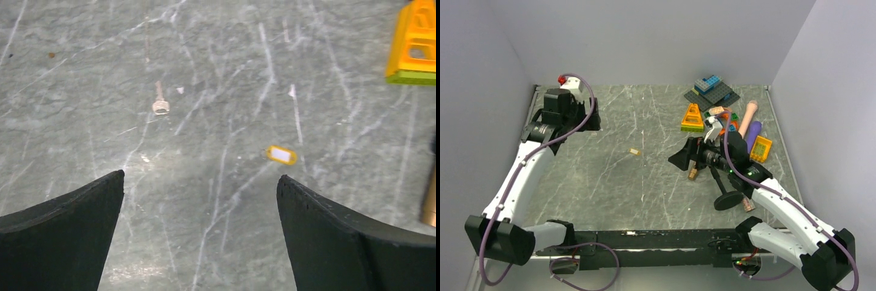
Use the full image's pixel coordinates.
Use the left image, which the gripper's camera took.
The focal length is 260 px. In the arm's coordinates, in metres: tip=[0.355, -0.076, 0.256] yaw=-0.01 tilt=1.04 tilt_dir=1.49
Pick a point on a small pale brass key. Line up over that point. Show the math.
Small pale brass key: at (160, 105)
Spot straight below the gripper: (186, 182)
Gap right in the picture ≈ -0.042 m
Gap up in the picture ≈ 0.115 m
Picture right, in the arm's axes = (cos(yaw), sin(yaw)) = (cos(-0.01), sin(-0.01)) = (1.000, -0.010)
Picture up, in the arm's axes = (-sin(yaw), cos(yaw)) = (0.010, 1.000)
Move = gap right * picture right + gap up * picture up = -0.042 * (1.000, -0.010) + 0.115 * (0.010, 1.000) = (-0.041, 0.115) m
Goal = tip + move = (0.355, -0.076) + (-0.041, 0.115) = (0.314, 0.039) m
Length of the move = sqrt((-0.041)^2 + 0.115^2) = 0.122 m
Lined up before the move (within 0.02 m)? 0.122 >= 0.02, so no
